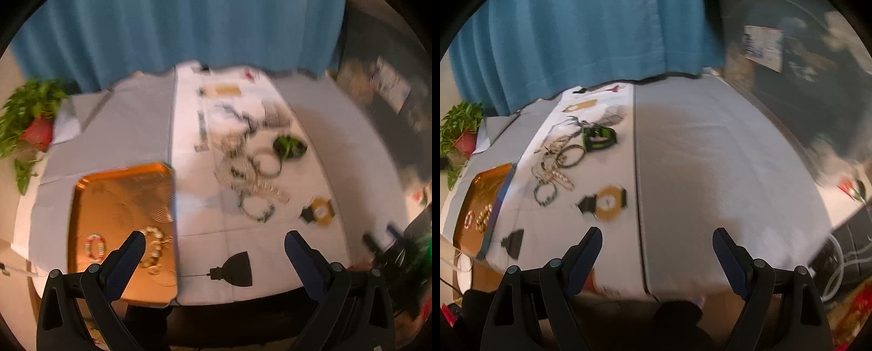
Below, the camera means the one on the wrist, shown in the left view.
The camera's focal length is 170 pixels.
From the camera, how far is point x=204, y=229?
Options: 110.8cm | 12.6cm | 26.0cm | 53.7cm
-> 26.0cm
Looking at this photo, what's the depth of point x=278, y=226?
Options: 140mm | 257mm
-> 257mm
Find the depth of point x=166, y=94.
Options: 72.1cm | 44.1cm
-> 44.1cm
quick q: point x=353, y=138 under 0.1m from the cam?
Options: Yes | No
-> No
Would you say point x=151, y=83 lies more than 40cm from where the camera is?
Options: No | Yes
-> Yes
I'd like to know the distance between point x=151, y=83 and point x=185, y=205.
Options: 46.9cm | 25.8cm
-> 46.9cm
